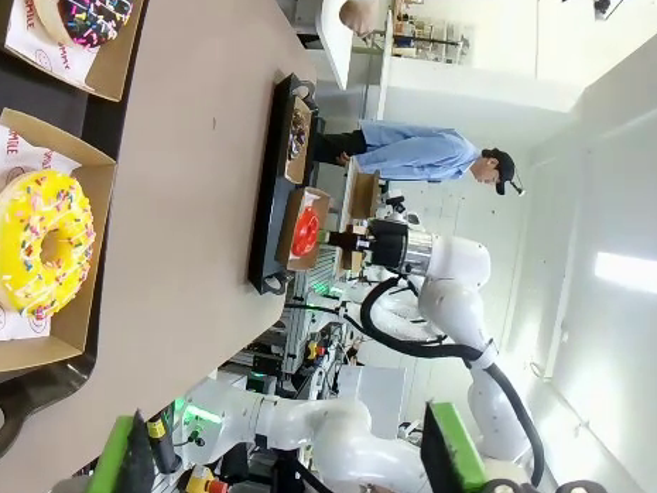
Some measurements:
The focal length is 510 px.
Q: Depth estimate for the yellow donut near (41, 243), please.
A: 1.0 feet
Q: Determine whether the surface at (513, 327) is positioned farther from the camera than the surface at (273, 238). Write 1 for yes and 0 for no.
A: 1
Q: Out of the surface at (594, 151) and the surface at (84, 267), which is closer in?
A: the surface at (84, 267)
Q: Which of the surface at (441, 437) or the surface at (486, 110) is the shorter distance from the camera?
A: the surface at (441, 437)
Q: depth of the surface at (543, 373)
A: 13.7 feet
